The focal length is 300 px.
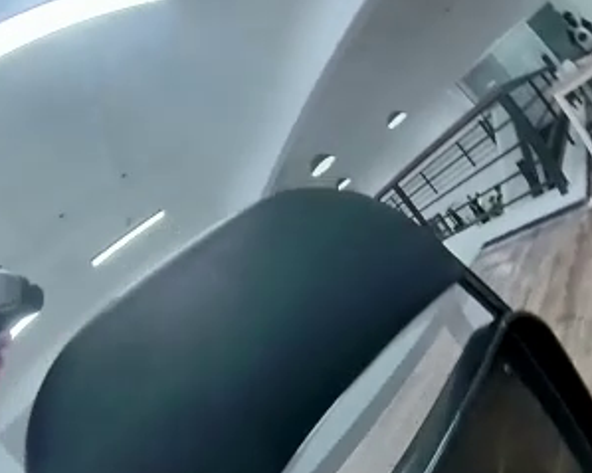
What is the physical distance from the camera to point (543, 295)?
4.187 feet

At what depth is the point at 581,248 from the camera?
134.2 cm

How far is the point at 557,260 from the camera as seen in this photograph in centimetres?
143.8

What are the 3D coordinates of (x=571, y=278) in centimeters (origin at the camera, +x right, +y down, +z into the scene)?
(139.8, 10.8, 120.5)

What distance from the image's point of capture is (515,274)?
1692 millimetres

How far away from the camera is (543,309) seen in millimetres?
1184

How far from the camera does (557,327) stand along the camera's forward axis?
1.003m

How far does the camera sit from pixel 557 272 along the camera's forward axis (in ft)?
4.438

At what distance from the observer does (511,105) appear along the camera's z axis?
6.530 feet

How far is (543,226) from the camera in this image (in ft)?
6.419
